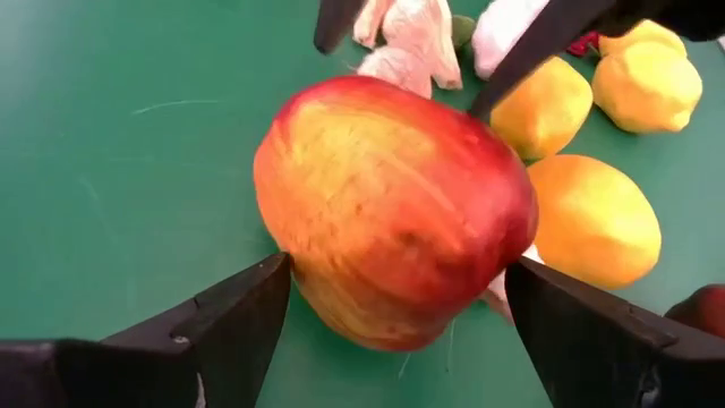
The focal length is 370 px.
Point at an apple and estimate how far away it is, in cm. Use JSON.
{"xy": [385, 204], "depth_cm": 8.6}
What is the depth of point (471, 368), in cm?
13.6
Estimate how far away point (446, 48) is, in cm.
22.1
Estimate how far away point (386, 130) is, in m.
0.090
